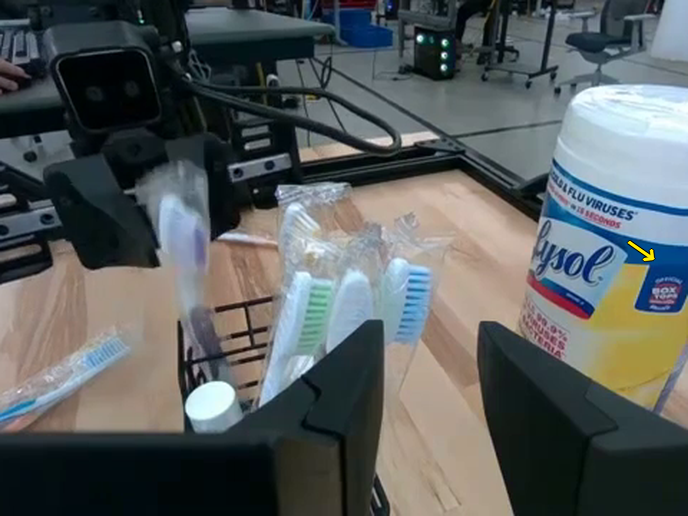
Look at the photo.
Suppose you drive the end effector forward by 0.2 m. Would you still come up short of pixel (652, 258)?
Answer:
No
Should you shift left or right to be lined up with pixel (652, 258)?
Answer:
right
